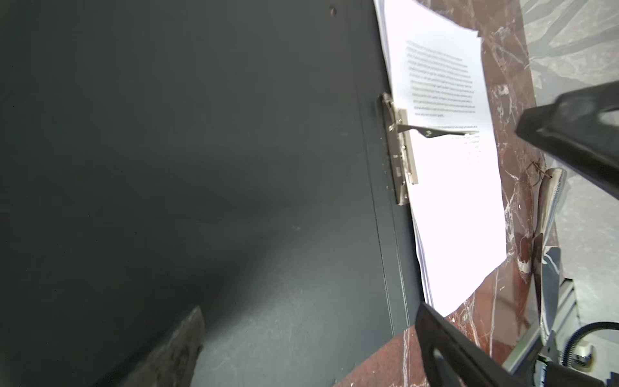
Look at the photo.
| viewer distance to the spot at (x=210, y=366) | 11.5 cm. |
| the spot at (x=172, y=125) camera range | 11.5 cm. |
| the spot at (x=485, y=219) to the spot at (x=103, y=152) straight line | 38.7 cm. |
